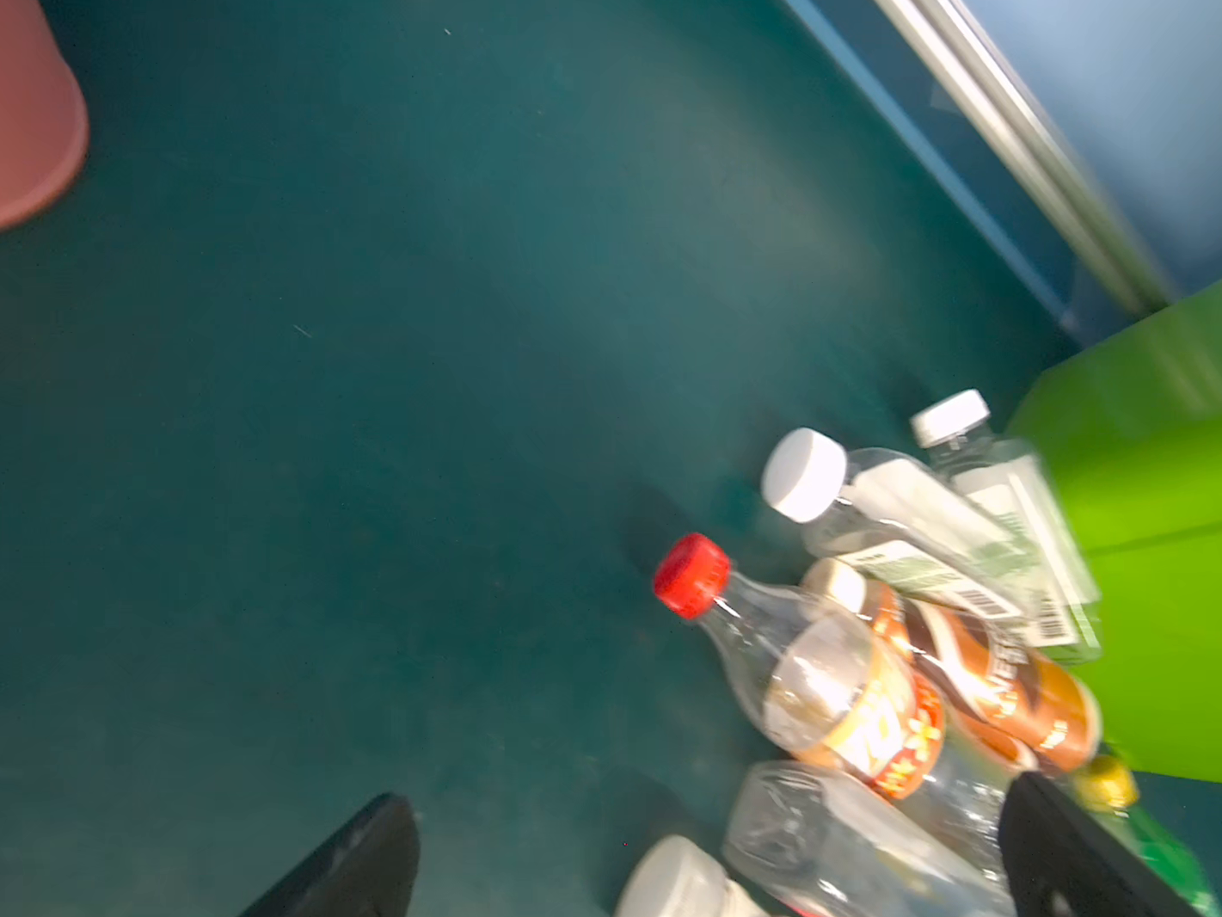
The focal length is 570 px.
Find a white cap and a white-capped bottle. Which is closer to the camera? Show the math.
White cap: at (805, 472), depth ≈ 25.3 cm
White-capped bottle: at (994, 468), depth ≈ 31.9 cm
Compare the depths: 25.3 < 31.9
Answer: white cap
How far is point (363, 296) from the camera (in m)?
0.221
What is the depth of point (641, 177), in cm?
31.0
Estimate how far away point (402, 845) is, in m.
0.087
